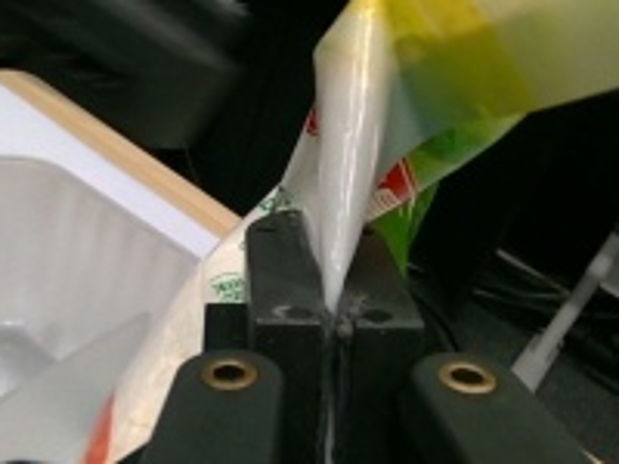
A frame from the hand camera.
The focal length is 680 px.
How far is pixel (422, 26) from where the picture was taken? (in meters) 0.09
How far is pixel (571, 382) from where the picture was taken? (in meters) 1.67
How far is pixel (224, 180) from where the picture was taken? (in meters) 1.50
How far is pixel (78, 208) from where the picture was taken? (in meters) 0.28
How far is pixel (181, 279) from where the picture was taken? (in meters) 0.27
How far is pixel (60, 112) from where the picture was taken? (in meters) 0.53
